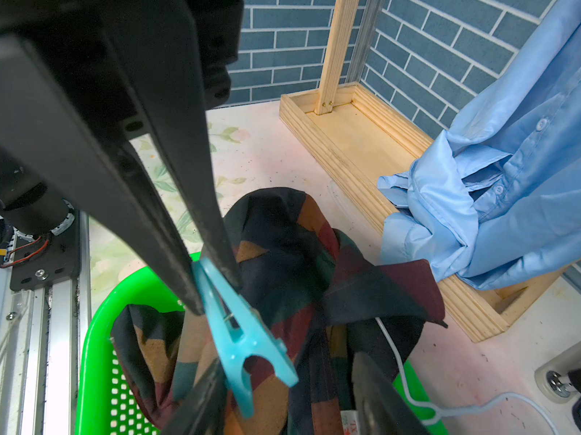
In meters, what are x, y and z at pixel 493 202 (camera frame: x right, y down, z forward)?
(0.298, -0.020, 0.369)

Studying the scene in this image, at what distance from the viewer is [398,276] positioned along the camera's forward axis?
21.4 cm

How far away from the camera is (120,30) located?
50 millimetres

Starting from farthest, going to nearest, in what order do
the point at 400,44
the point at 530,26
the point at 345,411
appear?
the point at 400,44 > the point at 530,26 > the point at 345,411

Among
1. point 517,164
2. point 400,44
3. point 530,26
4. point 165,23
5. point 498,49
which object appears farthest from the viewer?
point 400,44

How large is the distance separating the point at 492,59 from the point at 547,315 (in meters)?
0.433

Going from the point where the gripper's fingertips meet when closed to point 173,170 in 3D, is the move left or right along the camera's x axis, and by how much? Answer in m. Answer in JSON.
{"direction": "left", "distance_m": 0.029}

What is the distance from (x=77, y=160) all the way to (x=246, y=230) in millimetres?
154

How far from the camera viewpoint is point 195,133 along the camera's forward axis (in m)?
0.062

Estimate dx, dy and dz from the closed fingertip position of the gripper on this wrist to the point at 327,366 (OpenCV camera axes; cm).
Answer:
(3.3, 6.4, 11.1)

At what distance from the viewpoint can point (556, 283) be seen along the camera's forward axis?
43.0cm

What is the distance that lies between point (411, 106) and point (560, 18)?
1.092 feet

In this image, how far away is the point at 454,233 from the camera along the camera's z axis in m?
0.329

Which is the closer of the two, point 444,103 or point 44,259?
point 44,259

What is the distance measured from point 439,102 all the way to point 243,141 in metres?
0.459

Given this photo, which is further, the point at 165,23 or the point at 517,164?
the point at 517,164

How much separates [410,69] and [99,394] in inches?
31.02

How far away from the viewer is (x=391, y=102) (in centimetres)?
70.0

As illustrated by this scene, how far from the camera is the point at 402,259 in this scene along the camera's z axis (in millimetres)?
336

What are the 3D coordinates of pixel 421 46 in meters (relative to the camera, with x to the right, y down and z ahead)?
(0.304, -0.371, 0.592)

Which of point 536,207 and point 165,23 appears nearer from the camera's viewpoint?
point 165,23

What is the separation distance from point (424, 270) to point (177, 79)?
230mm

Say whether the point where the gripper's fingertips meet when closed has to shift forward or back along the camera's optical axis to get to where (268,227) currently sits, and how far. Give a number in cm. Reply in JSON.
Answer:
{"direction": "forward", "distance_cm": 13.0}

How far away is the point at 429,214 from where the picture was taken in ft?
1.138

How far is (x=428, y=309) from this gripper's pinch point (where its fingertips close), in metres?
0.148

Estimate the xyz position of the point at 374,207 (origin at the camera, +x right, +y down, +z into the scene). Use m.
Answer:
(0.145, -0.014, 0.426)

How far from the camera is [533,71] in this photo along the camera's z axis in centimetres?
32.5
